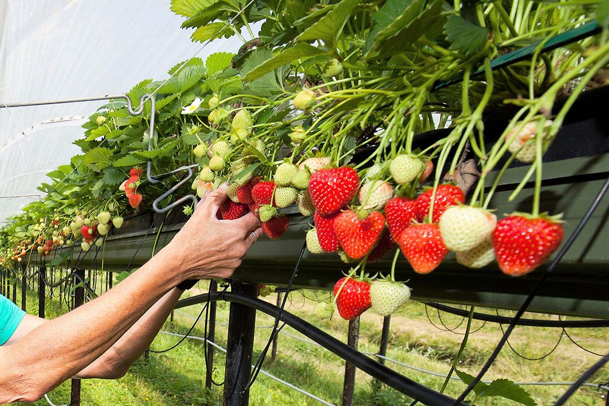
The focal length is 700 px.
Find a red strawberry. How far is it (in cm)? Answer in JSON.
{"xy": [525, 242], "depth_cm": 40.1}
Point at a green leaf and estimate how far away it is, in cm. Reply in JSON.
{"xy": [284, 59], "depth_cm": 50.9}
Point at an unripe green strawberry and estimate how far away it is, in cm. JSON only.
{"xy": [466, 227], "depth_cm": 40.0}
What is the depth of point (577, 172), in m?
0.485
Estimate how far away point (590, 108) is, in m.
0.487
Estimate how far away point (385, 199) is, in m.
0.489
